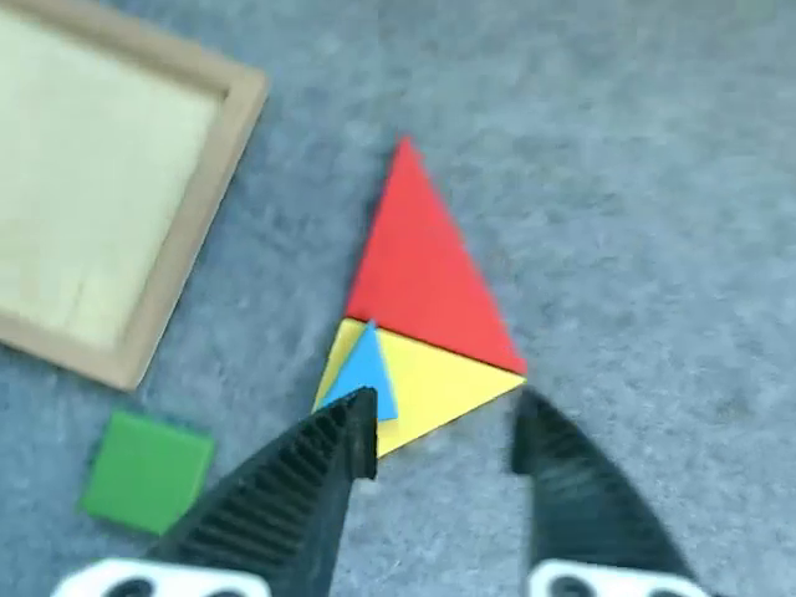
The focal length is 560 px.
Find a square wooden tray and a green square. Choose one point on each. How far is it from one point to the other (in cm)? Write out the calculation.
Square wooden tray: at (108, 198), depth ≈ 19.4 cm
Green square: at (151, 467), depth ≈ 18.4 cm
Difference in the image plane ≈ 9.2 cm
Depth difference = 19.4 − 18.4 = 1.0 cm
Distance = √(difference in the image plane² + depth difference²) = √(9.2² + 1.0²) = 9.3 cm
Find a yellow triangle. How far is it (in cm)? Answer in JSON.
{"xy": [440, 384], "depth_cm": 19.3}
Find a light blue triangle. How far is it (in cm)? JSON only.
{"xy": [363, 367], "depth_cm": 18.6}
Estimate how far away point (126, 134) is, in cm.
19.6
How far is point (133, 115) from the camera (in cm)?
19.6
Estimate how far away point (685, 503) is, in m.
0.208
